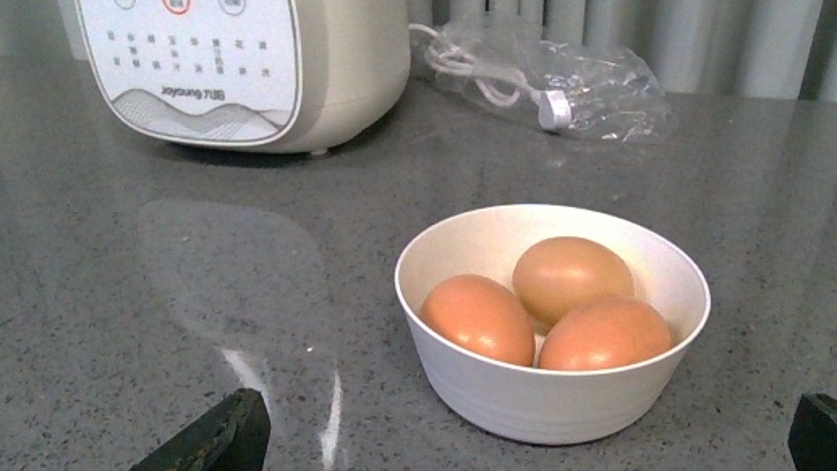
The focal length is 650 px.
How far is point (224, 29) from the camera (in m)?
0.390
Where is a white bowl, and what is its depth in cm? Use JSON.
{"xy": [523, 403], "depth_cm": 21.7}
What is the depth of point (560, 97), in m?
0.519
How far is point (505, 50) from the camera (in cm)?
56.8
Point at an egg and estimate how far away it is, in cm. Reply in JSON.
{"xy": [470, 309], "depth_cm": 23.9}
